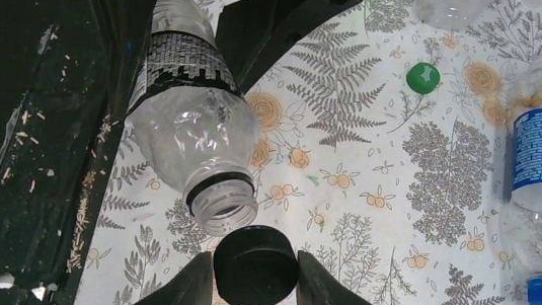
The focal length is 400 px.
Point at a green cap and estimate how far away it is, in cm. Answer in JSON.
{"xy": [423, 76], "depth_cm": 38.2}
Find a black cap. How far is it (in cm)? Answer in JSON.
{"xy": [254, 260], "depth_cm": 14.3}
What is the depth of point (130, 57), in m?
0.182
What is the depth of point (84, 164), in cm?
33.5
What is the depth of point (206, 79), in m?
0.177
